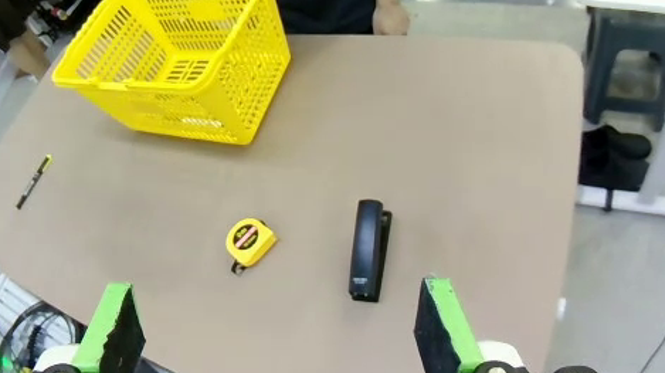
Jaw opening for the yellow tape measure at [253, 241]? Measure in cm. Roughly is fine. About 6 cm
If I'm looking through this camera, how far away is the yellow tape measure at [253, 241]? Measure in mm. About 677 mm
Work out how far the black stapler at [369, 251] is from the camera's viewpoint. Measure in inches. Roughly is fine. About 23 in
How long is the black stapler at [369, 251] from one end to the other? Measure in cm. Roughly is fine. About 12 cm
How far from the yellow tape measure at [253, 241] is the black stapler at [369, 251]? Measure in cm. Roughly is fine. About 17 cm
